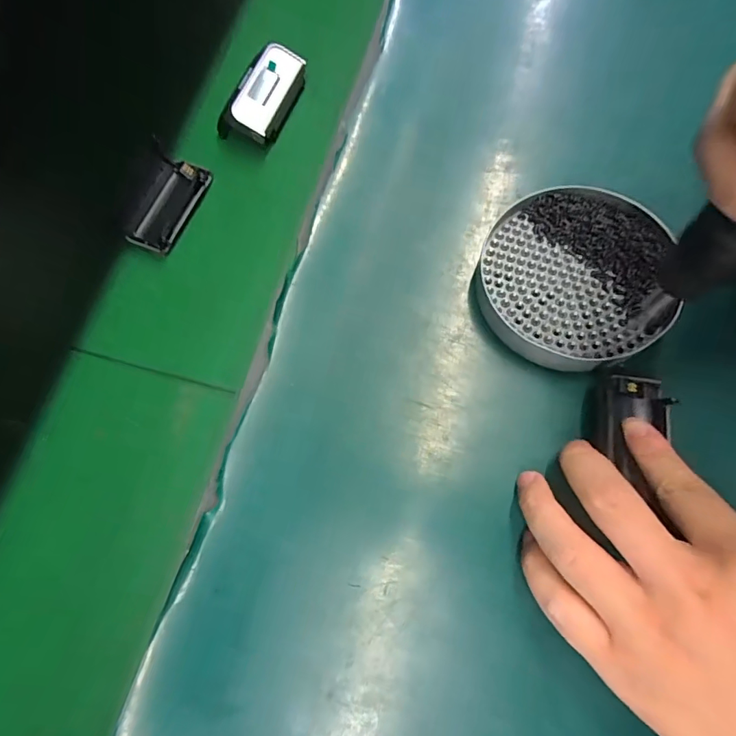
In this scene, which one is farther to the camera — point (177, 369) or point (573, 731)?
point (177, 369)

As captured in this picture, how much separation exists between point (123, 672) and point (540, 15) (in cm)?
67.8

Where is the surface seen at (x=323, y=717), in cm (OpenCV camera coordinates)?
(-2.2, 17.6, 21.8)

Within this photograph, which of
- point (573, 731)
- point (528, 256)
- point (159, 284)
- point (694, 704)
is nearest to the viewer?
point (694, 704)

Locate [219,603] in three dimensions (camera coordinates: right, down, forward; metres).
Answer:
(-0.081, 0.129, 0.237)

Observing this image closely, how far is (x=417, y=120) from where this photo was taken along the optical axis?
0.345m

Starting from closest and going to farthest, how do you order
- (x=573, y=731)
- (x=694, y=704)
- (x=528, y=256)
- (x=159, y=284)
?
(x=694, y=704) → (x=573, y=731) → (x=528, y=256) → (x=159, y=284)

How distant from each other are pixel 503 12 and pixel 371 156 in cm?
17.4

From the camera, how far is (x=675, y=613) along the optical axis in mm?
179

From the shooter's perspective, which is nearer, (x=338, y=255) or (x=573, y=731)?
(x=573, y=731)

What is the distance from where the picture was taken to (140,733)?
212 millimetres

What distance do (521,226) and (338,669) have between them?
0.917 feet

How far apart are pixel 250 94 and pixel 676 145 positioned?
0.304 meters

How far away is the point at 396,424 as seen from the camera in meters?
0.269

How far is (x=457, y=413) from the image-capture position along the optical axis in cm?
26.8

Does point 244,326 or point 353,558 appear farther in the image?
point 244,326

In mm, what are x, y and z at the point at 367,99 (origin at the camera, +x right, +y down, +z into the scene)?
(-1, -197, 342)

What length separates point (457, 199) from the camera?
324 mm

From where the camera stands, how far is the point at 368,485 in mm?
256

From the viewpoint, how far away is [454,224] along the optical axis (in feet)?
1.040

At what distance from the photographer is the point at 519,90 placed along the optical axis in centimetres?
35.1

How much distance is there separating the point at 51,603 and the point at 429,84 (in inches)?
23.40

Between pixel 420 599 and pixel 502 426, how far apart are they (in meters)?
0.107
